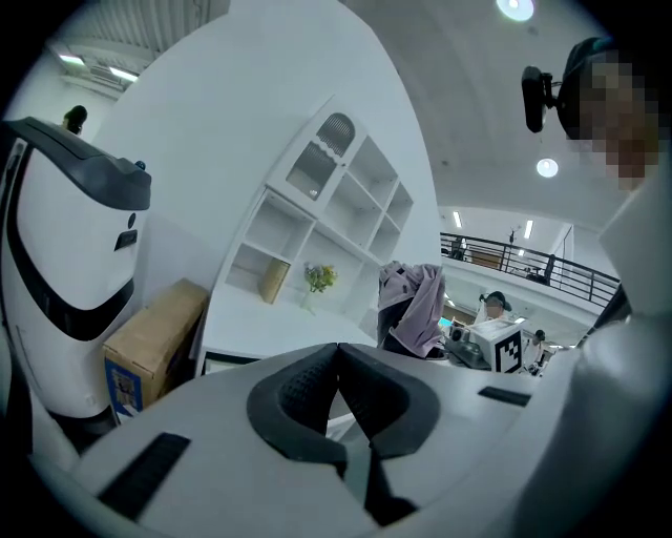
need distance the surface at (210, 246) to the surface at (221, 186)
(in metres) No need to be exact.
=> around 0.34 metres
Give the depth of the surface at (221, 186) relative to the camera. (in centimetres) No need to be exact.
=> around 70 centimetres
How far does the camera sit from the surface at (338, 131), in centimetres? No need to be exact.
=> around 73 centimetres
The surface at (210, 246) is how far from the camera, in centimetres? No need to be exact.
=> around 74 centimetres
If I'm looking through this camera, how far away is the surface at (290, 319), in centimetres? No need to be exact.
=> around 77 centimetres
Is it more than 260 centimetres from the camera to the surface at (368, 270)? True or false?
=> false
